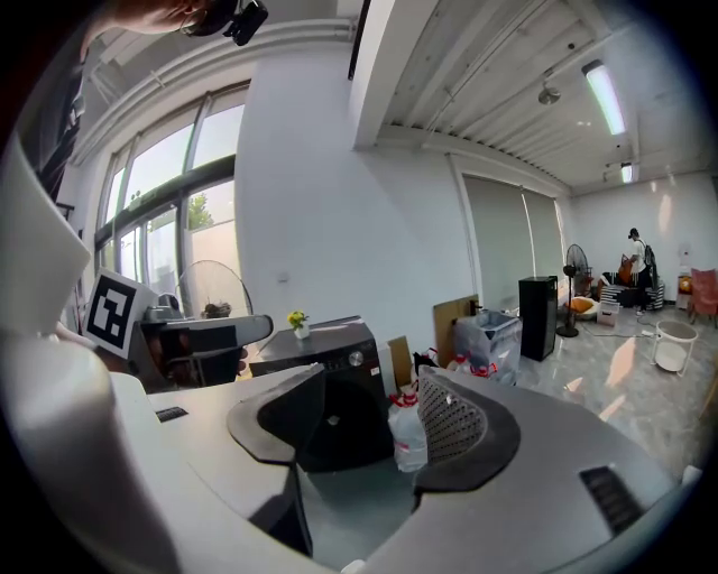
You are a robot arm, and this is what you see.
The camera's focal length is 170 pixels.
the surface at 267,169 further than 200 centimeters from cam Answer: No.
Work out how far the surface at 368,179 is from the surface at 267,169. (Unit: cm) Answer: Approximately 96.6 centimeters.
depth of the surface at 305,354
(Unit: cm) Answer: Approximately 67.2 centimeters.
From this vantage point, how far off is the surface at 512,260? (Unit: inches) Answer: Approximately 81.7 inches.
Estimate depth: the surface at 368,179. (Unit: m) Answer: Approximately 1.459 meters.
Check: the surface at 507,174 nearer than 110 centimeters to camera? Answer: No.
